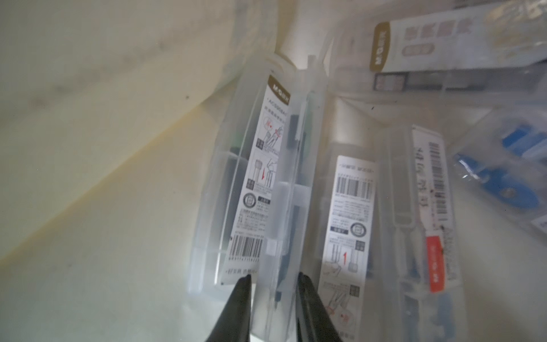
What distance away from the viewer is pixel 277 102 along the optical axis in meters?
0.119

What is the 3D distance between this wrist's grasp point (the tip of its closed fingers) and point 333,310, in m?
0.049

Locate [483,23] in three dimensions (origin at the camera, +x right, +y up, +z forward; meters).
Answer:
(0.087, 0.058, 0.078)

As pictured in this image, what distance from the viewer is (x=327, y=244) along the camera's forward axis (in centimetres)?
12.4

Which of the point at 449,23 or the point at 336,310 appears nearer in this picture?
the point at 449,23

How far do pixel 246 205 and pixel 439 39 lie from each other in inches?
4.72

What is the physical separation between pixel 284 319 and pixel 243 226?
4.7cm

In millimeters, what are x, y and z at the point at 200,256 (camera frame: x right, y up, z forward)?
(-40, -43, 108)

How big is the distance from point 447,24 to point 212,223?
0.143m

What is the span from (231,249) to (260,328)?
0.125 feet

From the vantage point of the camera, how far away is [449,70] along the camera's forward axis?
0.288 ft

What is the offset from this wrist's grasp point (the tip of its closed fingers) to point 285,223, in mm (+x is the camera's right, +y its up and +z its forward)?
(7, 28, 5)

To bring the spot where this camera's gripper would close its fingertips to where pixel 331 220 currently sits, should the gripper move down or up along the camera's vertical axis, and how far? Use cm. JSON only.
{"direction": "up", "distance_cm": 2.3}

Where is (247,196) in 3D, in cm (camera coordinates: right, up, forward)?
(-1.4, -1.1, 11.3)

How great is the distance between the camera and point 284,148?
0.113 meters

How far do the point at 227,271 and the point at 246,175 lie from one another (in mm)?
50

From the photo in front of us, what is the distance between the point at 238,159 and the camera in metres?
0.112

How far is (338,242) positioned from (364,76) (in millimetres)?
95

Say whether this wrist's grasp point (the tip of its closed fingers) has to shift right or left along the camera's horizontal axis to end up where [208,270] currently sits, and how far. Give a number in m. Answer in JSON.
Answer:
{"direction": "left", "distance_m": 0.035}

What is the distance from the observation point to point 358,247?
12.2cm

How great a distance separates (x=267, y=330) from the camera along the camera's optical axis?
0.083 metres

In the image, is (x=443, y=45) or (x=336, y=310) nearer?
(x=443, y=45)

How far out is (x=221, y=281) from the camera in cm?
10.5

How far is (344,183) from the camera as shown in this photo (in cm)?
12.7

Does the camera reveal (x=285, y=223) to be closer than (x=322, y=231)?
Yes
